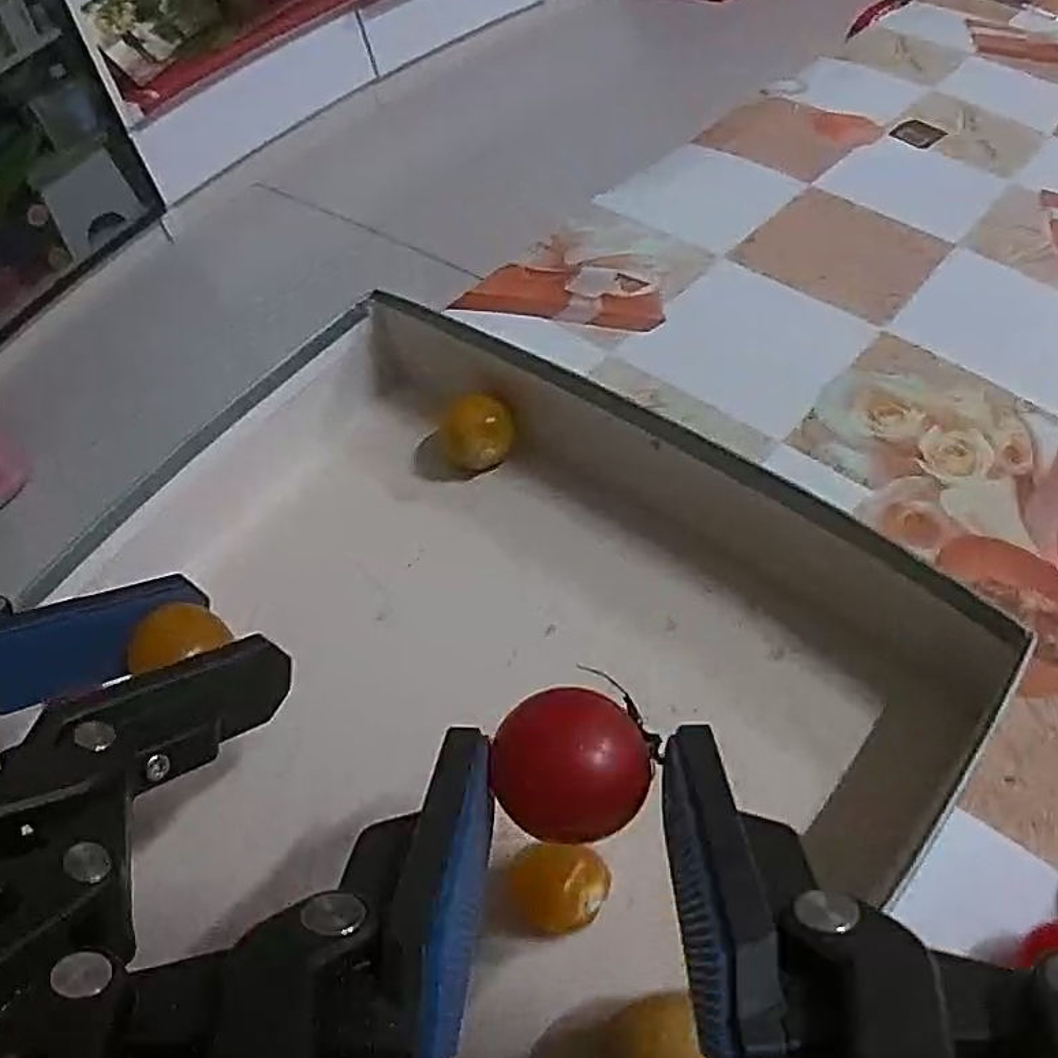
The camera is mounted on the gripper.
Question: To drag the orange-yellow tomato at (172, 632) toward the centre of the photo, which way should it be pulled, right or left?
Answer: right

Question: A rope from the camera is just long enough to reach the red tomato at (567, 755). Would it reach the yellow tomato at (475, 429) too?
Answer: no

Question: Moving the red tomato at (567, 755) and the yellow tomato at (475, 429) only sideways so that one eclipses the other as seen from the camera, which gets eclipsed, the red tomato at (567, 755) or the yellow tomato at (475, 429)?
Answer: the yellow tomato

Question: In a mirror-image copy of this photo, is the orange-yellow tomato at (172, 632) to the right or left of the yellow tomato at (475, 429)?
Answer: right

Question: If the items were numbered upward starting from the bottom of the picture, which of the yellow tomato at (475, 429) or the red tomato at (567, 755) gets the larger number?
Answer: the yellow tomato

